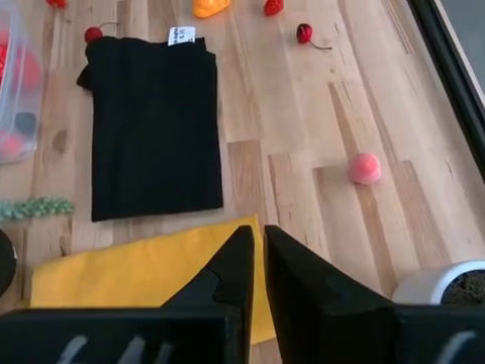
required jaw opening for the pink berry: 3.0 cm
distance camera to the yellow cloth: 32.2 cm
